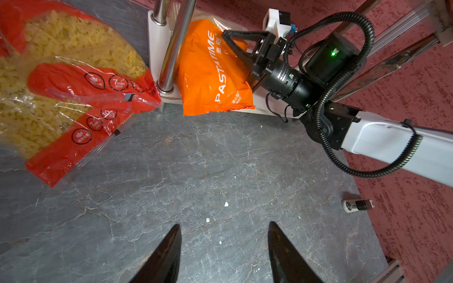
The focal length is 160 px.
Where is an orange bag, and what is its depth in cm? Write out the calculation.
Location: (213, 85)
Opposite edges: (203, 19), (218, 111)
Span in pixels = √((218 - 203)² + (111 - 19)²) = 93 px
Actual span ≈ 15.2 cm
Depth = focal length · actual span / span in pixels = 160 · 15.2 / 93 = 26.2 cm
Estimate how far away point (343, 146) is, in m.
0.246
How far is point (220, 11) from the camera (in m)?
0.475
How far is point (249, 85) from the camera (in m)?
0.304
